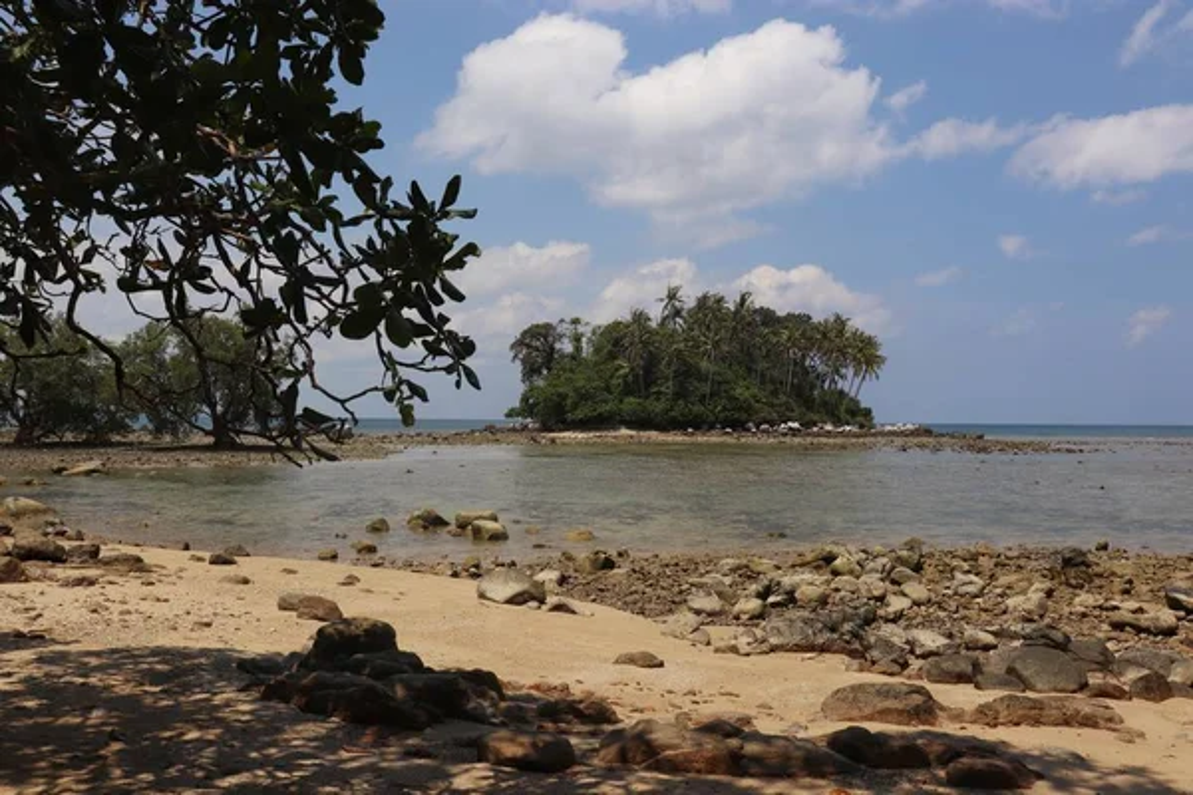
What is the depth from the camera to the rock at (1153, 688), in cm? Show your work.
Edges: (1128, 688), (1172, 688)
Physical span across the view ≈ 38.3 cm
Span in the image = 1172 - 1128 = 44 px
Focal length ≈ 950 px
Distance from the camera = focal length · physical span / span in the image = 950 · 38.3 / 44 = 826.9 cm
